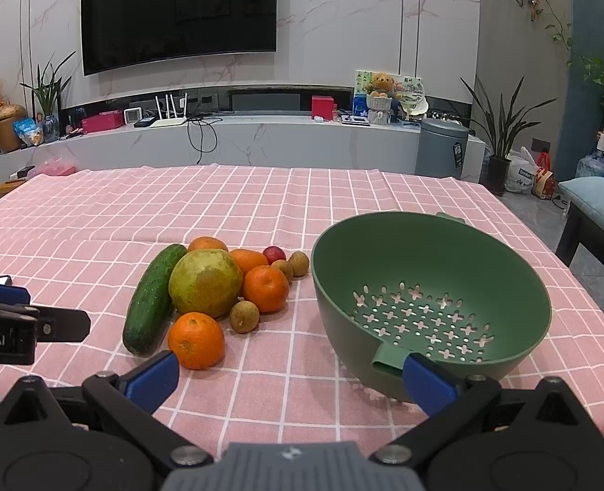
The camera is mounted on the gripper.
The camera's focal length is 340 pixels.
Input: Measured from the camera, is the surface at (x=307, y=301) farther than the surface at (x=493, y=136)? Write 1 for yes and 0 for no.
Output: 0
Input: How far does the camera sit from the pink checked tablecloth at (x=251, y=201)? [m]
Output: 0.54 m
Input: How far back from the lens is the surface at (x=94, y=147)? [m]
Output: 1.73 m
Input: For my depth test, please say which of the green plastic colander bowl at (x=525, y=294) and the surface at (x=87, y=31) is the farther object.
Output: the surface at (x=87, y=31)
